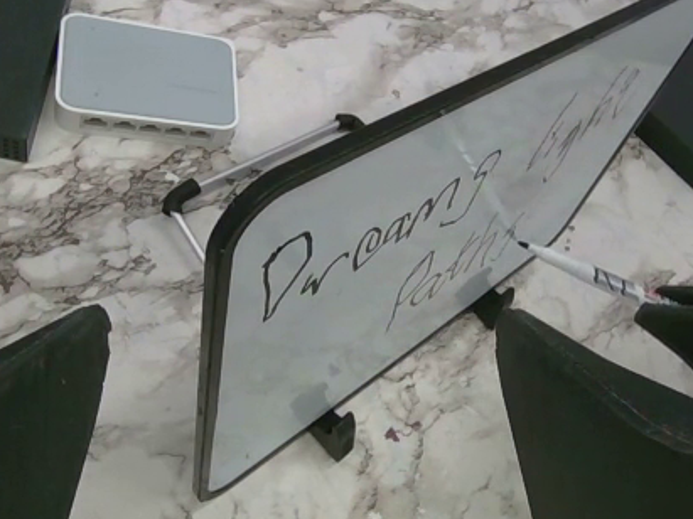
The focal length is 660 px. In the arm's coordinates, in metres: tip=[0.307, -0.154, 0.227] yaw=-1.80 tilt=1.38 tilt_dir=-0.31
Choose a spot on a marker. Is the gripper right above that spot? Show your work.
Marker: at (592, 275)
Spot straight below the gripper: (205, 423)
Error right in the picture ≈ 0.200 m
Error up in the picture ≈ 0.095 m
Picture right, in the arm's axes = (cos(yaw), sin(yaw)) = (cos(-1.80), sin(-1.80)) = (-0.227, -0.974)
Picture up, in the arm's axes = (-sin(yaw), cos(yaw)) = (0.974, -0.227)
Move = error right * picture right + error up * picture up = 0.200 * (-0.227, -0.974) + 0.095 * (0.974, -0.227) = (0.047, -0.216) m
Target = tip + move = (0.307, -0.154) + (0.047, -0.216) = (0.354, -0.370) m
Distance to move = sqrt(0.047^2 + (-0.216)^2) = 0.221 m
Lined up (within 0.02 m)? 0.221 >= 0.02, so no
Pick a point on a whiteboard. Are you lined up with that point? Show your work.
Whiteboard: at (365, 241)
Spot straight below the gripper: (205, 423)
Error right in the picture ≈ 0.037 m
Error up in the picture ≈ 0.050 m
Picture right, in the arm's axes = (cos(yaw), sin(yaw)) = (cos(-1.80), sin(-1.80)) = (-0.227, -0.974)
Picture up, in the arm's axes = (-sin(yaw), cos(yaw)) = (0.974, -0.227)
Move = error right * picture right + error up * picture up = 0.037 * (-0.227, -0.974) + 0.050 * (0.974, -0.227) = (0.040, -0.047) m
Target = tip + move = (0.307, -0.154) + (0.040, -0.047) = (0.347, -0.201) m
Distance to move = sqrt(0.040^2 + (-0.047)^2) = 0.062 m
Lined up (within 0.02 m)? 0.062 >= 0.02, so no
